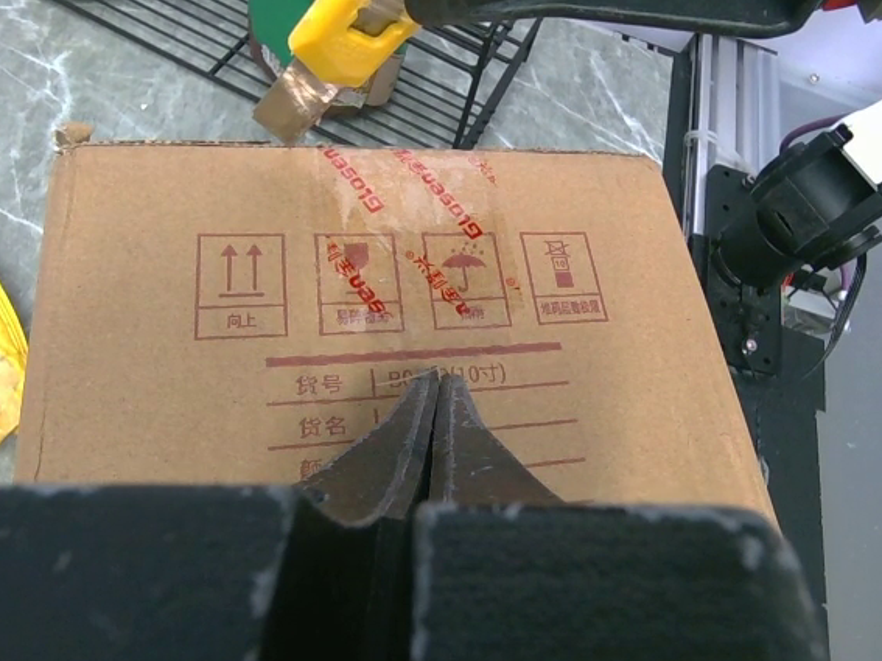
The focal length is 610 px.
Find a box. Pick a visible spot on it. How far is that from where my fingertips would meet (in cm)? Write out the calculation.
Where the fingertips would meet: pixel (441, 387), depth ≈ 14.9 cm
Box: pixel (245, 299), depth ≈ 15.1 cm
Forward = object depth − fingertip depth = 15.1 − 14.9 = 0.2 cm
Right of the fingertips ≈ -4.9 cm
Down from the fingertips ≈ -2.2 cm
Distance = √(forward² + right² + down²) = √(0.2² + (-4.9)² + (-2.2)²) = 5.4 cm
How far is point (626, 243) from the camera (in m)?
0.185
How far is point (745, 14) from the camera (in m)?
0.121
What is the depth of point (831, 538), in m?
0.445
